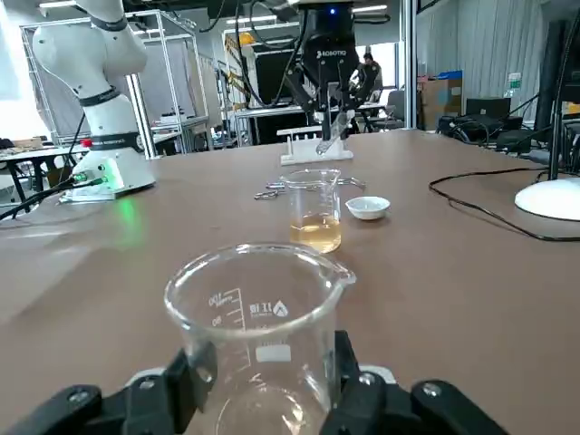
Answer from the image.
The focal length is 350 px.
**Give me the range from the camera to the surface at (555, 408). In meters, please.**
The surface at (555, 408) sits about 0.218 m away.

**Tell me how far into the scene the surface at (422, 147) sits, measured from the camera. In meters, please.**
1.097 m from the camera.

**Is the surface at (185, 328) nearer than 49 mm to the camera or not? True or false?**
false

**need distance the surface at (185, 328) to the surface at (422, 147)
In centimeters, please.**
Estimated: 111.0 cm.

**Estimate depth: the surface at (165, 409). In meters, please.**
0.086 m, roughly.

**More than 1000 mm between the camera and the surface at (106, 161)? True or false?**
false

